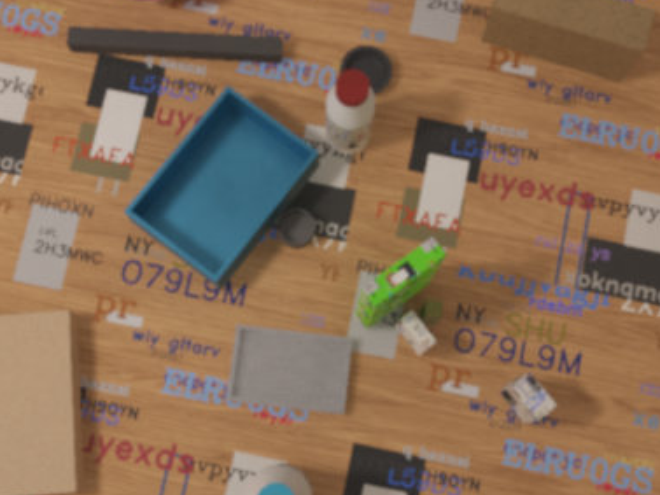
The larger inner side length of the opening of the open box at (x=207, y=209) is 146mm.
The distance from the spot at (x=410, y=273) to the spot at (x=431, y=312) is 95mm.
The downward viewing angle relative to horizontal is 78°.
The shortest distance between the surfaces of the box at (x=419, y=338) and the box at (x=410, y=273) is 13mm.
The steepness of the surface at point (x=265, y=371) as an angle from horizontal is 0°.
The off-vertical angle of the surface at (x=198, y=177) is 90°.
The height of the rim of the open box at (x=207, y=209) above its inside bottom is 43mm.
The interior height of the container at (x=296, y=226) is 14mm.
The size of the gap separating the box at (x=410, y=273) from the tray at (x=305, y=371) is 17mm.
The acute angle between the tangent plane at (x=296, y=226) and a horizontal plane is 1°.
